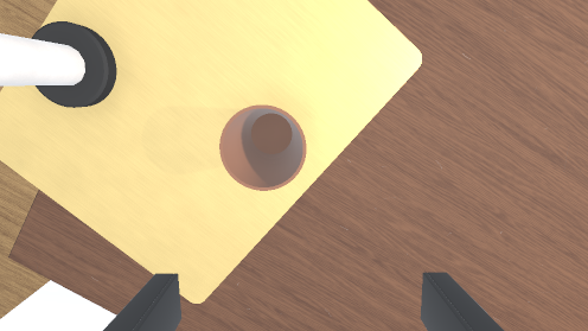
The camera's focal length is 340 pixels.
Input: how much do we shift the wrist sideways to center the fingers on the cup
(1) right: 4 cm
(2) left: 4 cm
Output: 2
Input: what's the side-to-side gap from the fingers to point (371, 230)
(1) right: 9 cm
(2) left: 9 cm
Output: 1
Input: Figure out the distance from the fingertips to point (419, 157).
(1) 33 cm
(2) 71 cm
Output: 1
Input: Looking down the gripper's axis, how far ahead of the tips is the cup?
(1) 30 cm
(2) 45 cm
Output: 1
